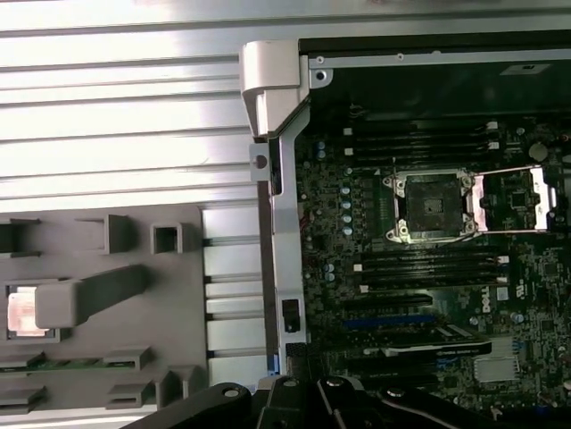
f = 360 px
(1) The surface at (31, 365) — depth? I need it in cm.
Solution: About 34.8 cm.
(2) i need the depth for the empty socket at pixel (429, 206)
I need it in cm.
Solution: 36.3 cm, roughly.
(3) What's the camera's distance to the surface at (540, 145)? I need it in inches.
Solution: Around 14.3 in.
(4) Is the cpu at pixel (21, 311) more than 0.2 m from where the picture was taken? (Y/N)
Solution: Y
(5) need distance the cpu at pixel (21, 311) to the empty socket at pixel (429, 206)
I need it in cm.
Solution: Around 42.7 cm, point to point.
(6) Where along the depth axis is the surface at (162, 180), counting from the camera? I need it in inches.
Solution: It's 15.1 in away.
